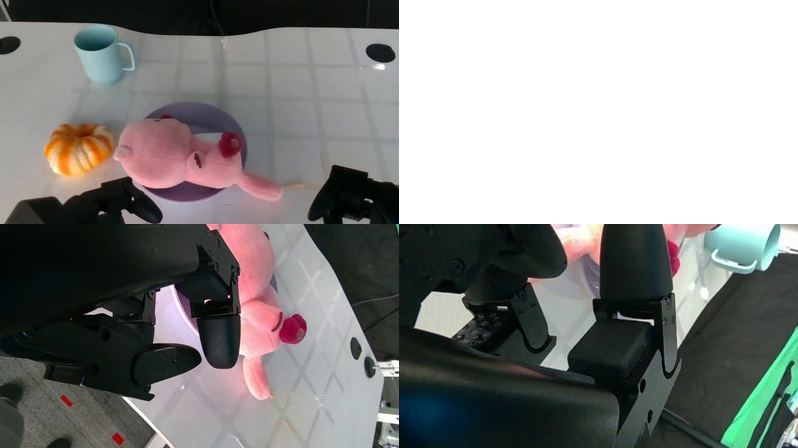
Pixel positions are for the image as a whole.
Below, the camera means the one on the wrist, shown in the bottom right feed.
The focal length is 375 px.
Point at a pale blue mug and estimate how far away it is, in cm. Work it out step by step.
Position in the image: (748, 240)
Edges: (705, 238), (777, 248)
Apparent size = √((777 - 705)² + (248 - 238)²) = 73 px
Real size ≈ 11.0 cm
Depth = focal length · real size / apparent size = 375 · 11.0 / 73 = 56.5 cm
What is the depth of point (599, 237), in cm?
28.4
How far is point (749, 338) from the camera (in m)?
0.986
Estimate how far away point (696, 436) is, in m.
0.860
